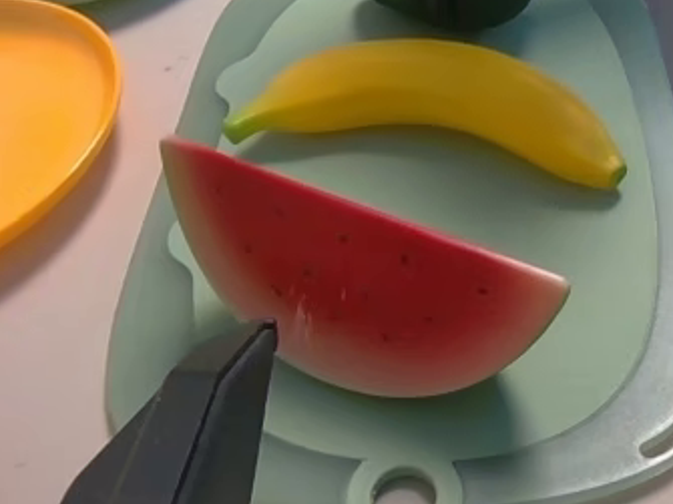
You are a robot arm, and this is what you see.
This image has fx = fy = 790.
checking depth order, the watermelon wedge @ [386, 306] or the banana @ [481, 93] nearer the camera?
The watermelon wedge

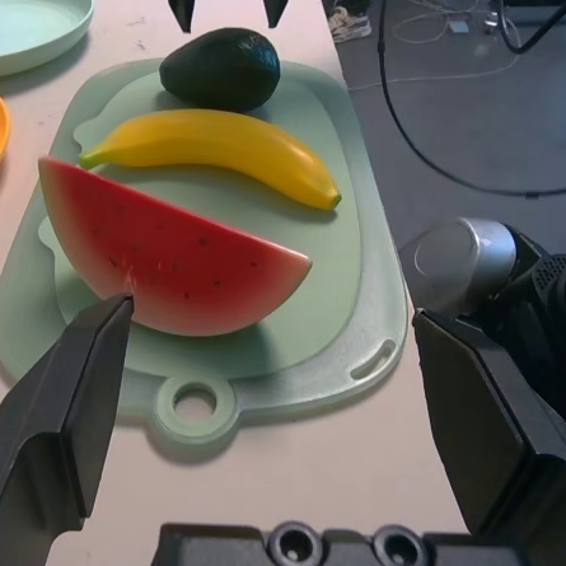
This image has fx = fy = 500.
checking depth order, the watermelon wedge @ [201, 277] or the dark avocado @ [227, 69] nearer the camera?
The watermelon wedge

